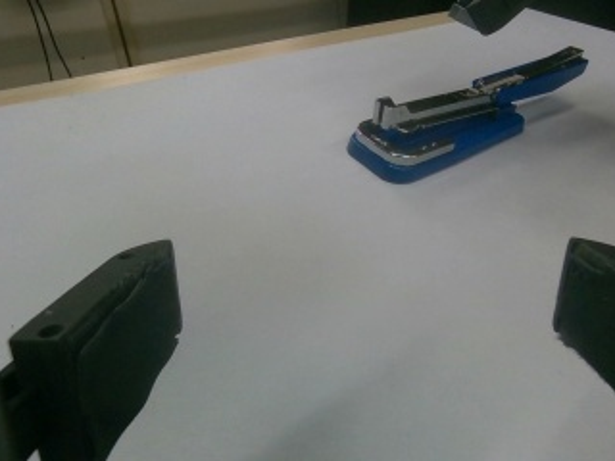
1. Check: the spot at (291, 294) nearer than 10 cm to camera? (yes/no)
no
2. How far is the spot at (348, 77) from where the picture was taken?
~37.6 cm
3. What's the range from the camera to the spot at (27, 285)?
~19.3 cm
4. Compute the depth of the spot at (562, 156) in camera coordinates.
~28.1 cm
5. Find the distance between the spot at (73, 171) and the camera.
~26.0 cm
6. How far away does the spot at (141, 302) sit from the point where this was shot?
~7.6 cm
7. So how far is the spot at (27, 285) from the spot at (73, 171)?
~9.3 cm
8. How much distance separates the camera from the spot at (529, 241)?
~21.7 cm
